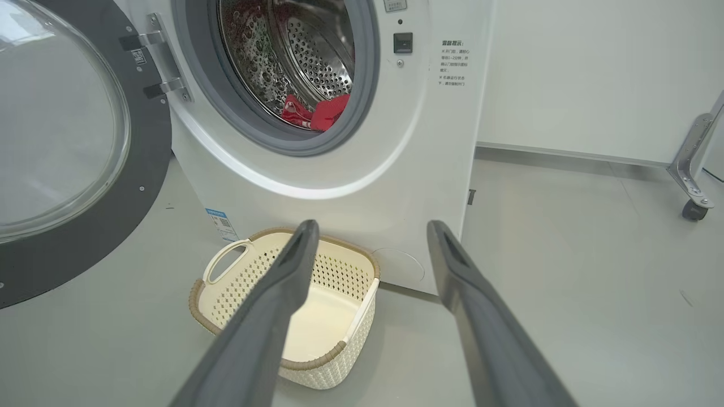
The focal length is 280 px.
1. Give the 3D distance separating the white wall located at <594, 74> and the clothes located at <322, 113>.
Roughly 75.2 cm.
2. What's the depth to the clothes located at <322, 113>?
Looks like 47.1 cm.
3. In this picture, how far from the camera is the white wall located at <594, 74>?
I'd say 70.3 cm.
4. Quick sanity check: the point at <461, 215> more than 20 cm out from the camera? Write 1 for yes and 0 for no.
1
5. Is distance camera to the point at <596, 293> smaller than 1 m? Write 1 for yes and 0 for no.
1
